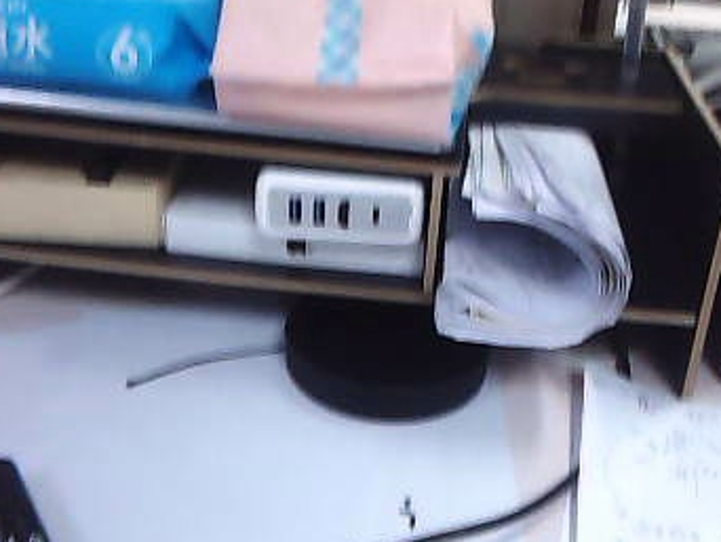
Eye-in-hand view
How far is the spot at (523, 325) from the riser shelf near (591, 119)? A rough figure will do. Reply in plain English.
15 cm
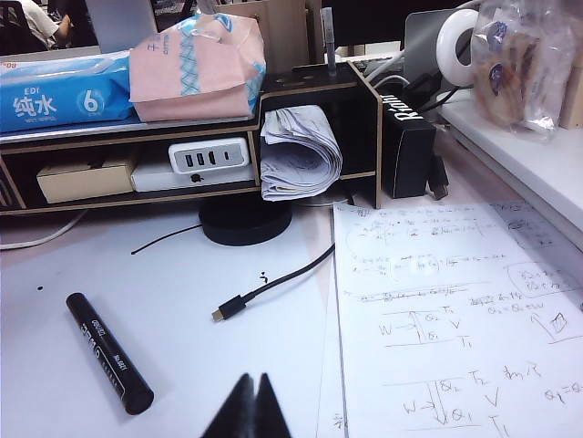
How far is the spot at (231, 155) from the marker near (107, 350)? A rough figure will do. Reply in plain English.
21 cm
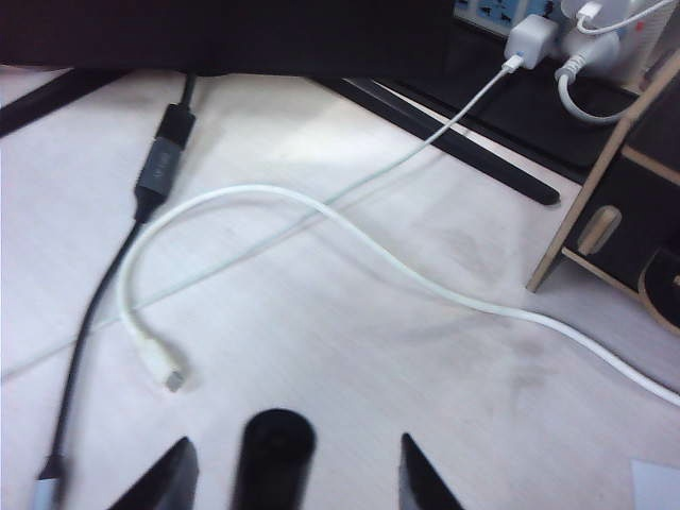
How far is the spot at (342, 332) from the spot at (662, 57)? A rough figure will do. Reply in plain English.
30 cm
